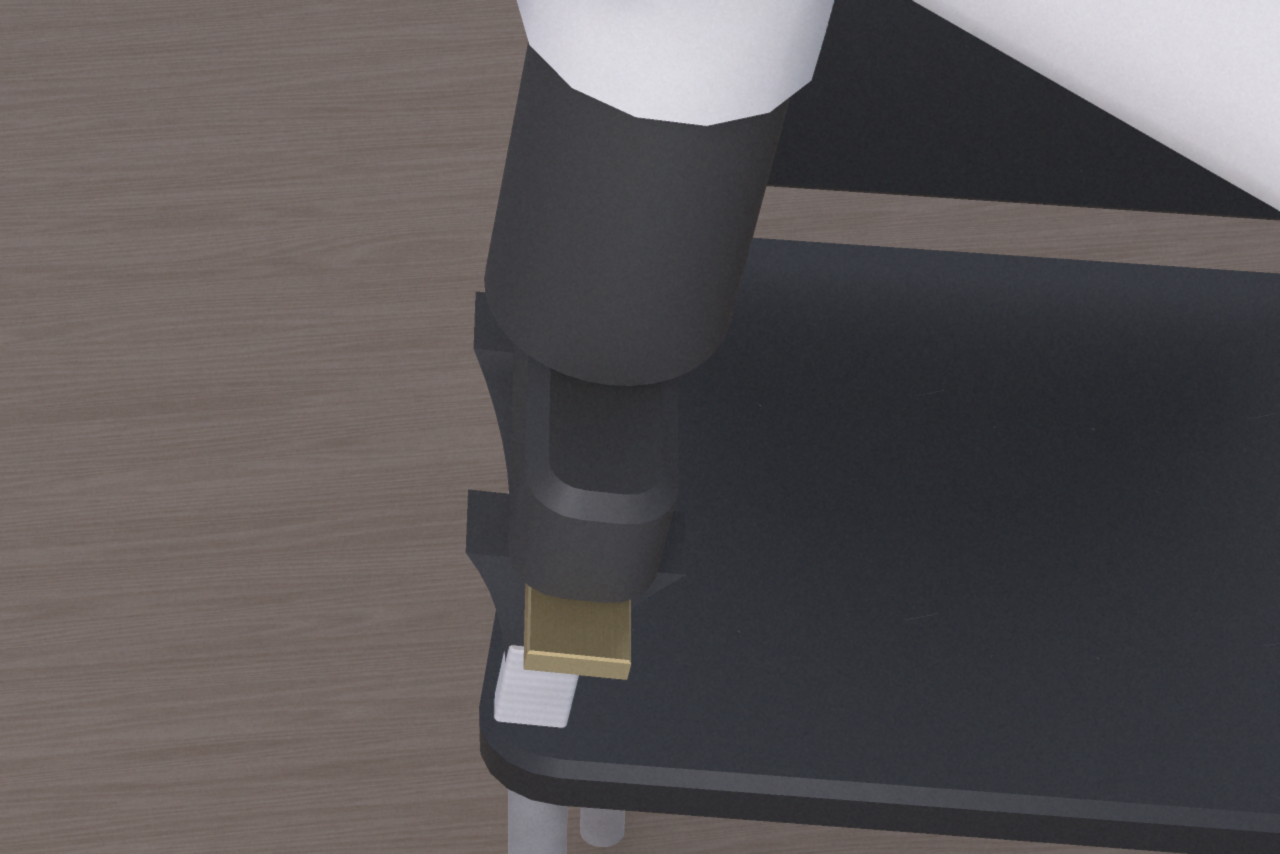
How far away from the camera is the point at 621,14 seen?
0.60m

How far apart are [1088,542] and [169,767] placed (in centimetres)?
74.6

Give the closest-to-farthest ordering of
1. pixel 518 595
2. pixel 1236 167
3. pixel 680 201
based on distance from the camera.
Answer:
pixel 1236 167
pixel 680 201
pixel 518 595

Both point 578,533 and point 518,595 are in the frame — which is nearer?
point 578,533

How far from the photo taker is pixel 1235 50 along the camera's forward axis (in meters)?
0.46

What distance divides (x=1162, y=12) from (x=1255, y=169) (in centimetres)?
2.5

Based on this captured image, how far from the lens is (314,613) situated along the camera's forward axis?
2352mm

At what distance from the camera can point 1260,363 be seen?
184.0 centimetres

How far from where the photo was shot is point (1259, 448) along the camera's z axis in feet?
5.86

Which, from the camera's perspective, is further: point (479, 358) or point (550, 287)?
point (479, 358)

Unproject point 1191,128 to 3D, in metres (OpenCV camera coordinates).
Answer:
(0.075, -0.041, 0.480)

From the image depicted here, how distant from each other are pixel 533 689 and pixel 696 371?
3.569ft

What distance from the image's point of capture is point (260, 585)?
2.37 m

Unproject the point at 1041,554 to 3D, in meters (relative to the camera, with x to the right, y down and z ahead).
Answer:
(0.197, 0.062, 1.721)

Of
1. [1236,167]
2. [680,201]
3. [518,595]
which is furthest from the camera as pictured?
[518,595]

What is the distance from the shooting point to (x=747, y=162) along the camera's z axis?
2.100 ft

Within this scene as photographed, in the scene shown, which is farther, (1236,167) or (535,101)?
(535,101)

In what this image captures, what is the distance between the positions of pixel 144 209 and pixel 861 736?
3.996 ft

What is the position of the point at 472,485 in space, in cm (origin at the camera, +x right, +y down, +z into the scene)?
(-11.7, 4.1, 245.5)

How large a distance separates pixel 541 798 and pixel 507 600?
91.1cm

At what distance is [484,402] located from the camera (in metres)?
2.53

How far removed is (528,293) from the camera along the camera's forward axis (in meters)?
0.67

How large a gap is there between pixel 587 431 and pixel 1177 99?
0.21 metres
